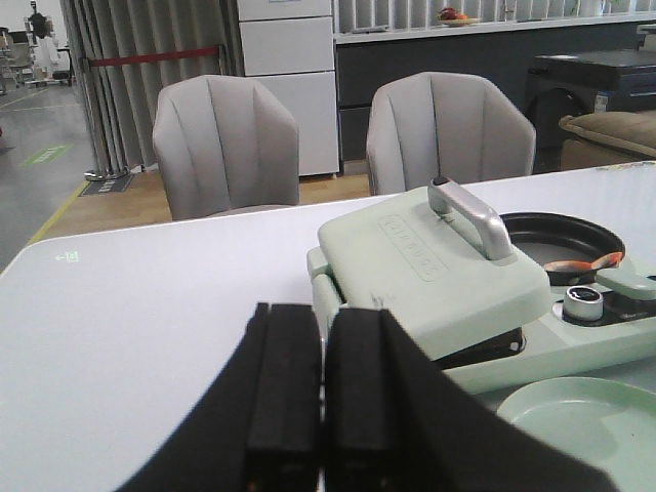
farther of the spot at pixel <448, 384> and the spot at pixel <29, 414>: The spot at pixel <29, 414>.
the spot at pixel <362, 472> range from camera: 8 centimetres.
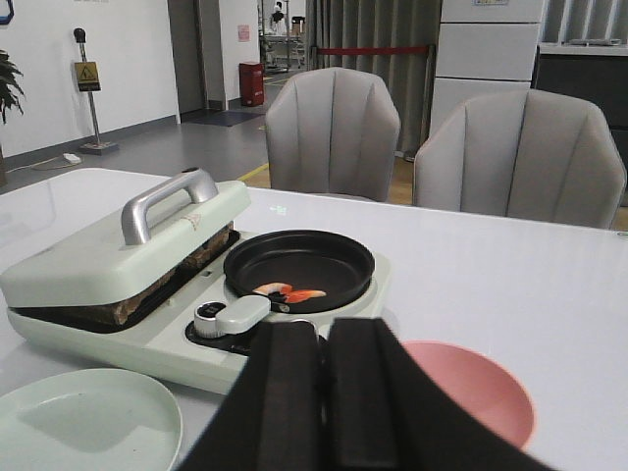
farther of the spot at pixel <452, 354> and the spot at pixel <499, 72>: The spot at pixel <499, 72>.
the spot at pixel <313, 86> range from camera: 178 centimetres.
